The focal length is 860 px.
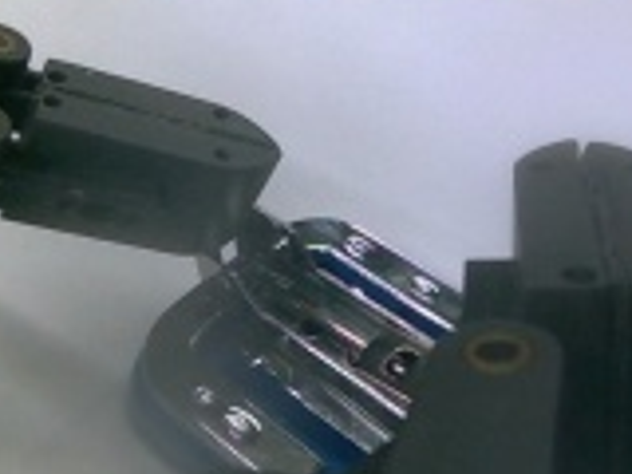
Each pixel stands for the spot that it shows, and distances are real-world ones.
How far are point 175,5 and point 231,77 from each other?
42mm

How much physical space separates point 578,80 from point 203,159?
136 mm

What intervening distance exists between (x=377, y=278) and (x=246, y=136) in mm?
40

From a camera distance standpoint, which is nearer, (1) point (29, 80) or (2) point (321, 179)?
(1) point (29, 80)

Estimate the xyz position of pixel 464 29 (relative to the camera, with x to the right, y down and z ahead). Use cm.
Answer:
(4.6, -6.5, 26.1)

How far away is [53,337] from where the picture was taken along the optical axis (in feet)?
0.637

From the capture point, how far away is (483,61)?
249mm

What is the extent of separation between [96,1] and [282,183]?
0.102 metres

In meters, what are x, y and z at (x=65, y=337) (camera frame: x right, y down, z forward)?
(-0.050, 0.020, 0.194)

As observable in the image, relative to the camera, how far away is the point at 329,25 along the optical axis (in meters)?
0.265

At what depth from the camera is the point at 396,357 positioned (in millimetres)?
160

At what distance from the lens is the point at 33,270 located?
0.207m

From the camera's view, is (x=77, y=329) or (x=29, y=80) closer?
(x=29, y=80)

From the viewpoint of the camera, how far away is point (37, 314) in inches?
7.82

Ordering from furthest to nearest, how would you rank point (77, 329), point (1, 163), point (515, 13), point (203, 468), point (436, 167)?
point (515, 13) > point (436, 167) > point (77, 329) > point (203, 468) > point (1, 163)

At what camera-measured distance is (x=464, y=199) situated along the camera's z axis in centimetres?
21.2

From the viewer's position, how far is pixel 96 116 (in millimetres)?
145

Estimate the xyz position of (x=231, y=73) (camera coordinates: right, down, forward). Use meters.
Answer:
(-0.023, -0.047, 0.253)

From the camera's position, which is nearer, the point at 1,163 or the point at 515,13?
the point at 1,163

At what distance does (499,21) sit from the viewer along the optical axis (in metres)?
0.263

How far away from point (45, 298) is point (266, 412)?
6.7cm

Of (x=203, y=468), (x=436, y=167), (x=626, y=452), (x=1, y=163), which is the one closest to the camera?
(x=626, y=452)

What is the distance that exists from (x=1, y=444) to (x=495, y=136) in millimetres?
132
